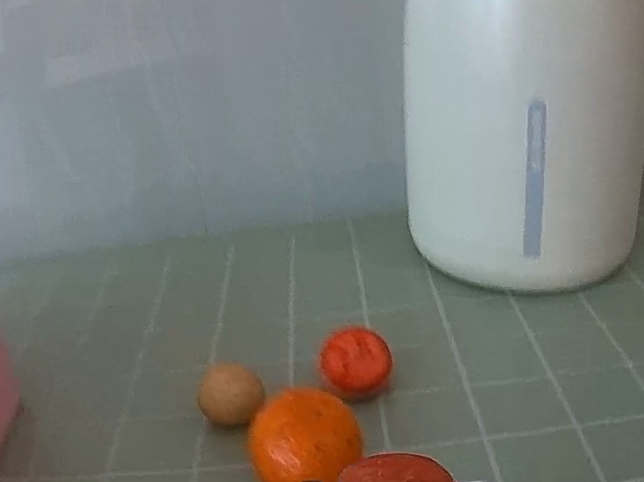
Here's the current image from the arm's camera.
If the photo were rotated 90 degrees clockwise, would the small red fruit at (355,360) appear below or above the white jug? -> above
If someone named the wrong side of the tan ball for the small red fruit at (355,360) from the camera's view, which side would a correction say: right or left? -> right
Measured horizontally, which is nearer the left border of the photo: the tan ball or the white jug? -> the tan ball
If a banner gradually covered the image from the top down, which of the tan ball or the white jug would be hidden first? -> the white jug
